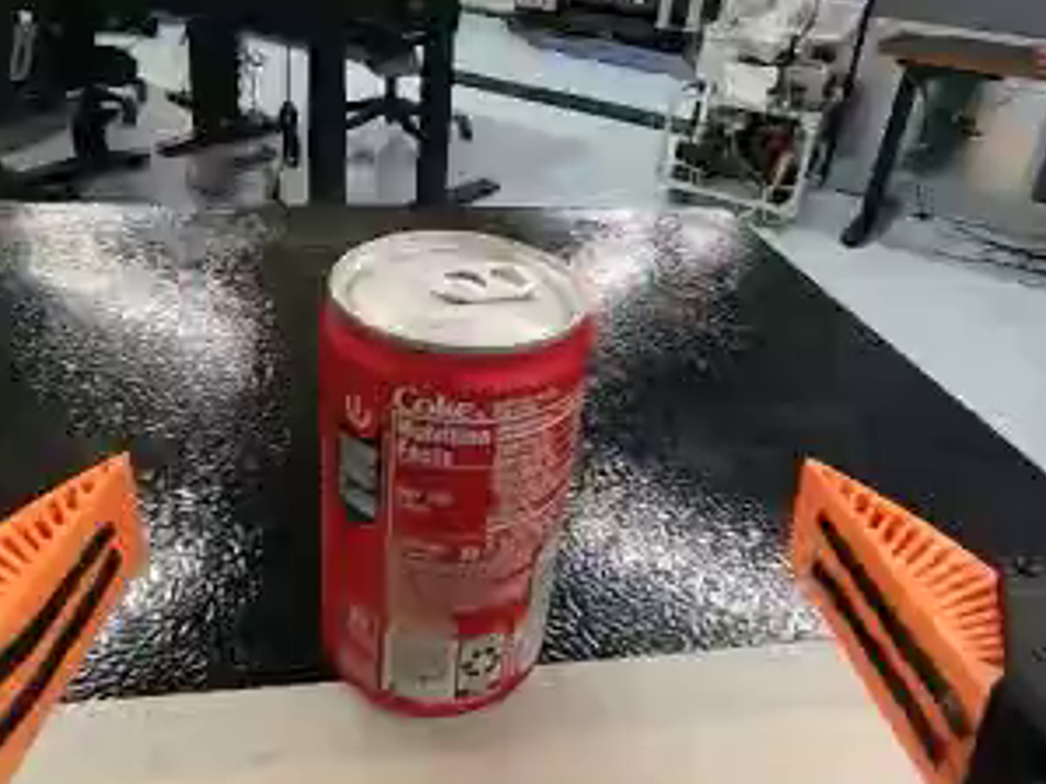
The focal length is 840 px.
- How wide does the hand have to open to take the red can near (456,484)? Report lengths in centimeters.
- 5.4 cm
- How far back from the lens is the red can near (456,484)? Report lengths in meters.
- 0.167 m
